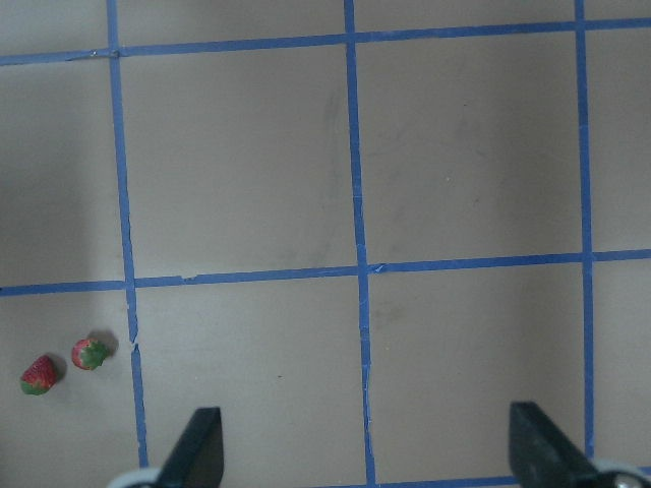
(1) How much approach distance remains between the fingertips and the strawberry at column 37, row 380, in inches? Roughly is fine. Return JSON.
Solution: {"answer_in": 12}
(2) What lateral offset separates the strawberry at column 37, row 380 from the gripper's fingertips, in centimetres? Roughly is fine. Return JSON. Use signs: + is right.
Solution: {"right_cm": -31}
